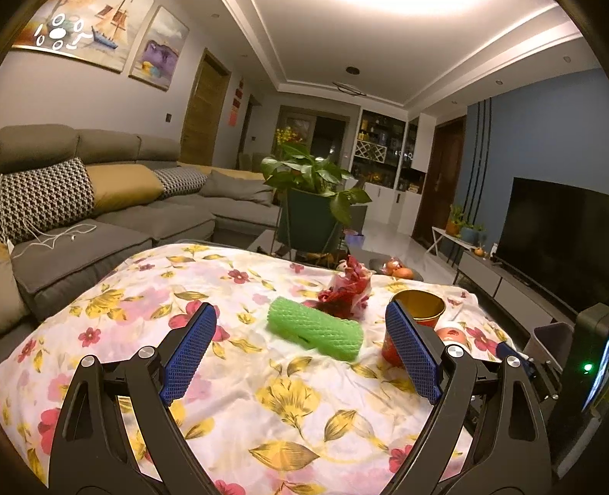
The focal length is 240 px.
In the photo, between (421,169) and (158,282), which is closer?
(158,282)

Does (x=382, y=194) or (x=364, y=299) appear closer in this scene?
(x=364, y=299)

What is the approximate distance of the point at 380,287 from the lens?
446mm

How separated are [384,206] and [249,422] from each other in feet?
16.345

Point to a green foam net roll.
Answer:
[315,333]

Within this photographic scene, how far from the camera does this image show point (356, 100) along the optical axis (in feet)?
13.518

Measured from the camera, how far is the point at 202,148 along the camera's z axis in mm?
2830

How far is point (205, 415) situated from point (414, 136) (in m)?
5.084

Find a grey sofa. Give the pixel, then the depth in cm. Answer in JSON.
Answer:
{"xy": [112, 216], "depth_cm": 95.9}

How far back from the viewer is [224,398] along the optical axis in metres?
0.166

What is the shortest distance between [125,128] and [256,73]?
287.7cm

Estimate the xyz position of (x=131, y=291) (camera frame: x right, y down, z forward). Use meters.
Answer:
(-0.233, 0.061, 0.249)

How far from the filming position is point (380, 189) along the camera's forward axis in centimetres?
465.0

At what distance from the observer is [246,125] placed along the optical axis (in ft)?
14.397

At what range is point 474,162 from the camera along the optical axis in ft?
7.906

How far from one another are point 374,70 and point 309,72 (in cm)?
124.2

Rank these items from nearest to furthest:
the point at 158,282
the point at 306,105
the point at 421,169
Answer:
the point at 158,282
the point at 421,169
the point at 306,105

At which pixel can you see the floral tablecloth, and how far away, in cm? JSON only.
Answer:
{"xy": [235, 386], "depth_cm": 18.1}

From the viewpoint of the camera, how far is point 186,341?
0.259ft

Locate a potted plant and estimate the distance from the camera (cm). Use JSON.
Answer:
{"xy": [315, 198], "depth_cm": 54.4}

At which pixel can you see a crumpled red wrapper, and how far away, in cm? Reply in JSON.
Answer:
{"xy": [346, 289], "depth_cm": 34.2}

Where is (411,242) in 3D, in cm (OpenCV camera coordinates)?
(173.4, -7.0, 354.0)
